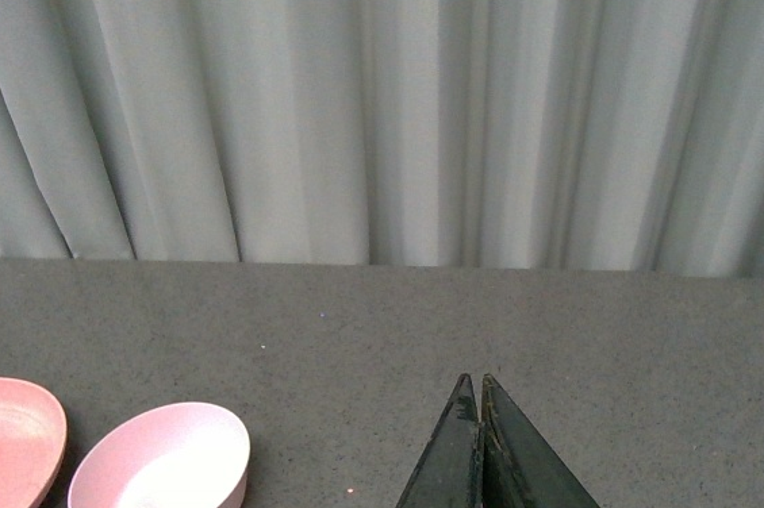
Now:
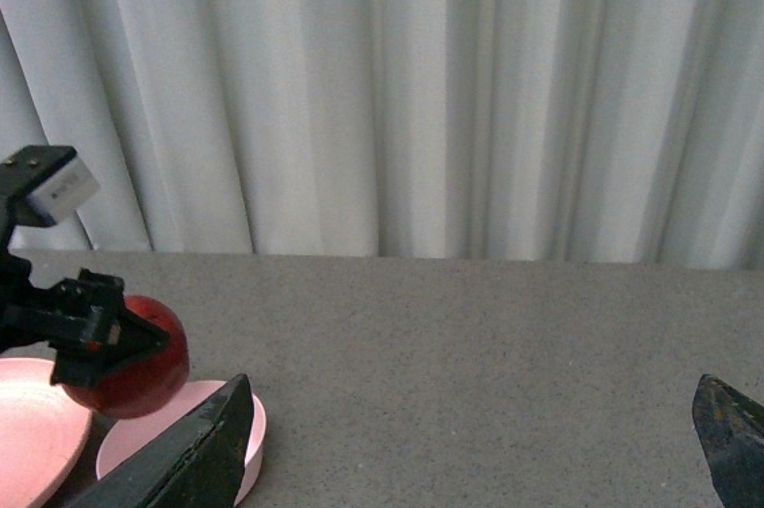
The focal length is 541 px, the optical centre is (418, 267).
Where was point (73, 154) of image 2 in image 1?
moved
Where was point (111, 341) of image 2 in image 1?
moved
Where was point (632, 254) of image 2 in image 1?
[629, 261]
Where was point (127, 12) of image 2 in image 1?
[104, 11]
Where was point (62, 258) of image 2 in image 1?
[41, 267]
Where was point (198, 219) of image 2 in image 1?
[181, 226]
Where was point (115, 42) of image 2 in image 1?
[92, 42]
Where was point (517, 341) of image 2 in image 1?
[512, 354]
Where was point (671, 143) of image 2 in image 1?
[670, 148]
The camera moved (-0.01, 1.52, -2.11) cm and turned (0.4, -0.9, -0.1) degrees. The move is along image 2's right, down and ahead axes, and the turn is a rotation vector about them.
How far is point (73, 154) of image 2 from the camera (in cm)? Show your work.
Match in image 1: it moved, so can't triangulate
Depth: about 28.5 cm
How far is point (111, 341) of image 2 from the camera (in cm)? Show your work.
Match in image 1: it moved, so can't triangulate
Depth: about 29.7 cm
